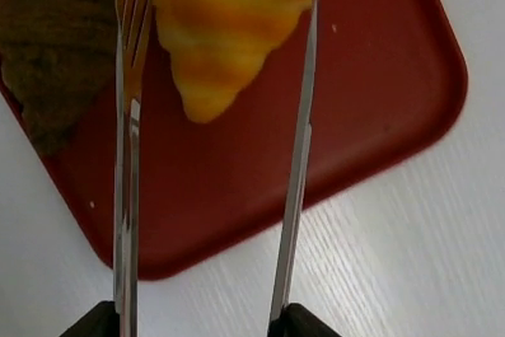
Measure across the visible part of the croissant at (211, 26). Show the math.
Physical span ≈ 6.6 cm
Opposite edges: (157, 26), (295, 26)
Span in the image = 295 - 157 = 138 px
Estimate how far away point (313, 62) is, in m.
0.263
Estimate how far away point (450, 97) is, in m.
0.266
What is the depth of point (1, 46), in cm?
23.5
